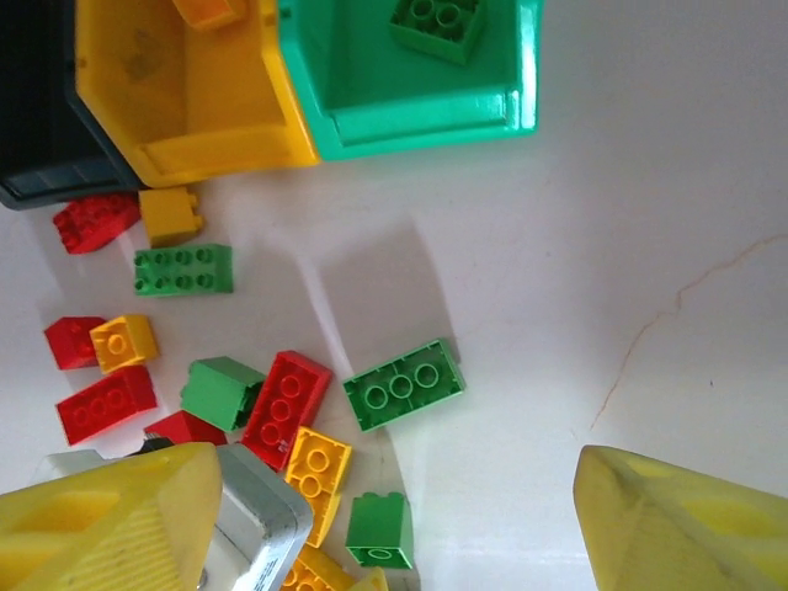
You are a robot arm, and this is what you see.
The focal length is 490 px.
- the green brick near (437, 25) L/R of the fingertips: right
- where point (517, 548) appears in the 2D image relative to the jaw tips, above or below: below
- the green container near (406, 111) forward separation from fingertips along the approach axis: 19.9 centimetres
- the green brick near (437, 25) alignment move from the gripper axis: 2.2 centimetres to the right / 8.7 centimetres up
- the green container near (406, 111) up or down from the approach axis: up
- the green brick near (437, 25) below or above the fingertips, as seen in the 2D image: above
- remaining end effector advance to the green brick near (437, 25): 24.4 centimetres
